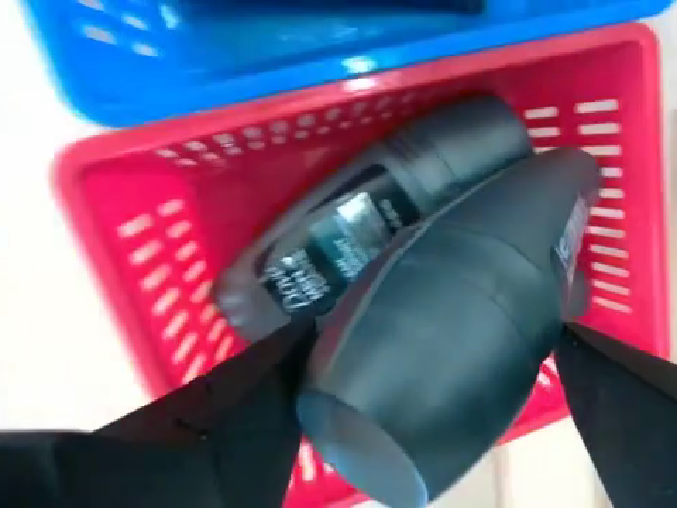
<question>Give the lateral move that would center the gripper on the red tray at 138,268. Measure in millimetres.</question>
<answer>left by 77 millimetres</answer>
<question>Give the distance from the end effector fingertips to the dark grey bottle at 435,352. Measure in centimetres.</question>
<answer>3.1 centimetres</answer>
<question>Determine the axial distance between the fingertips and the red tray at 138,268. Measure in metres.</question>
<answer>0.013 metres</answer>
